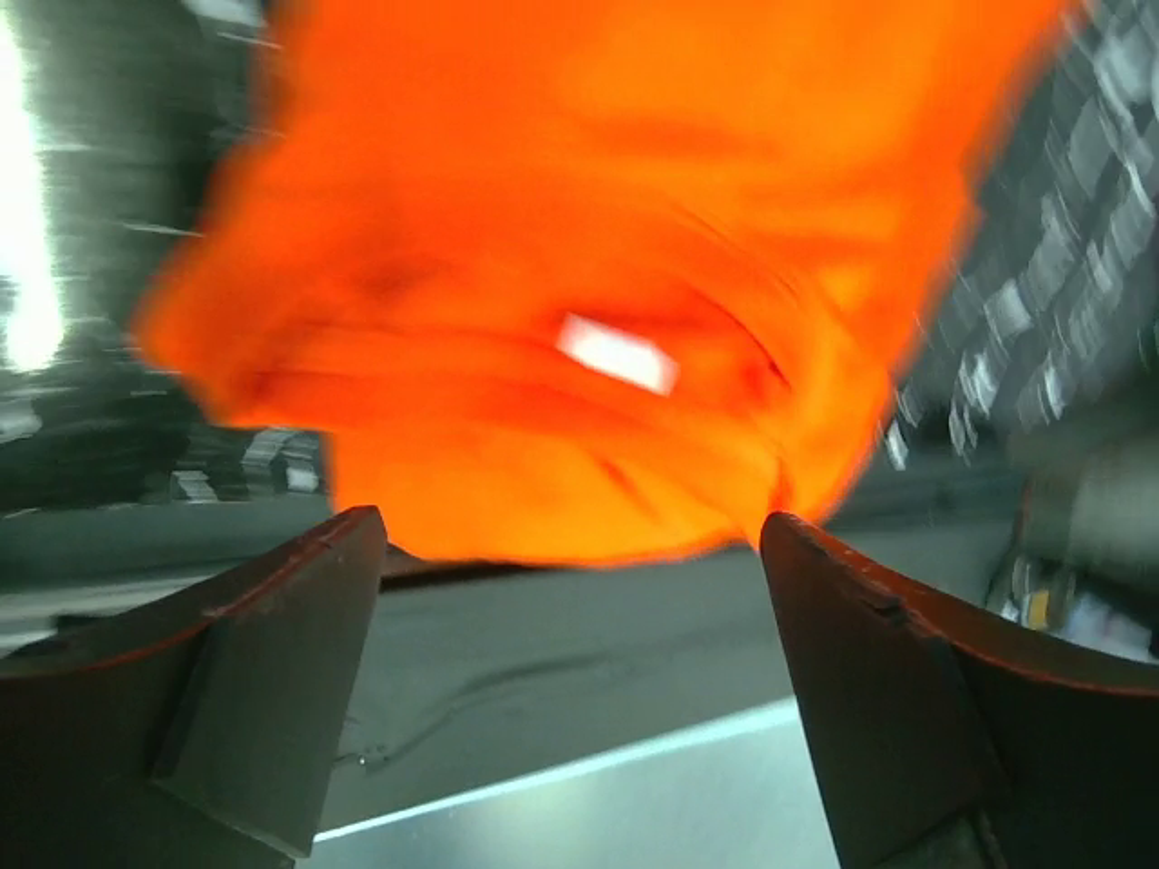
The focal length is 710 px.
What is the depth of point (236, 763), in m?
0.089
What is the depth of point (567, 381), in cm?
19.7
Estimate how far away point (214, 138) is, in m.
0.168
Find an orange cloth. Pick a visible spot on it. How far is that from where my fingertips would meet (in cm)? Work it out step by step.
Where the fingertips would meet: at (573, 532), depth ≈ 14.9 cm
Orange cloth: at (727, 181), depth ≈ 19.4 cm
Ahead = object depth − fingertip depth = 19.4 − 14.9 = 4.5 cm
Right of the fingertips ≈ 4.2 cm
Down from the fingertips ≈ -9.1 cm
Distance = √(ahead² + right² + down²) = √(4.5² + 4.2² + (-9.1)²) = 11.0 cm
